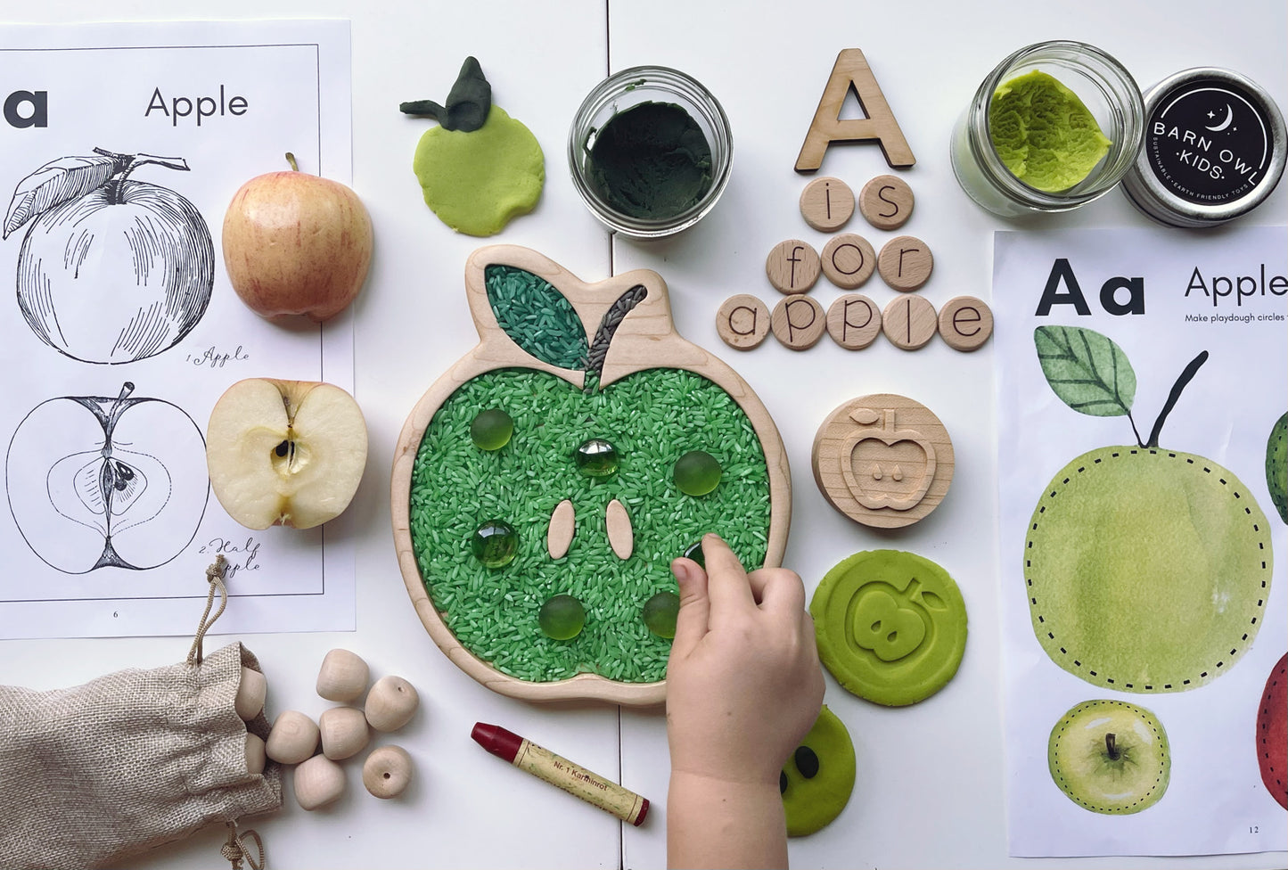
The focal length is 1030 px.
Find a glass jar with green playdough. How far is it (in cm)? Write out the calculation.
Position in the image: (1047, 130)
Edges: (963, 184), (1132, 78)
Span in pixels = sqrt((1132 - 963)**2 + (184 - 78)**2) = 199 px
Real span ~ 9.3 cm
Distance from the camera = focal length * real span / span in pixels = 1030 * 9.3 / 199 = 48.1 cm
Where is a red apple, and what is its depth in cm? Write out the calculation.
Position in the image: (297, 245)
Edges: (246, 182), (347, 306)
Span in pixels = sqrt((347 - 246)**2 + (306 - 182)**2) = 160 px
Real span ~ 7.1 cm
Distance from the camera = focal length * real span / span in pixels = 1030 * 7.1 / 160 = 45.7 cm
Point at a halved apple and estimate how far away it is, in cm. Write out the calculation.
Position in the image: (285, 451)
Edges: (206, 459), (366, 444)
Span in pixels = sqrt((366 - 206)**2 + (459 - 444)**2) = 161 px
Real span ~ 7.1 cm
Distance from the camera = focal length * real span / span in pixels = 1030 * 7.1 / 161 = 45.4 cm
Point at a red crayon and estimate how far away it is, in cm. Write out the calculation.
Position in the image: (561, 772)
Edges: (474, 728), (645, 815)
Span in pixels = sqrt((645 - 474)**2 + (815 - 728)**2) = 192 px
Real span ~ 8.8 cm
Distance from the camera = focal length * real span / span in pixels = 1030 * 8.8 / 192 = 47.2 cm
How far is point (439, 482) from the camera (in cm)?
47.4
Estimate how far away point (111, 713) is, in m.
0.457
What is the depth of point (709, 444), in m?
0.477
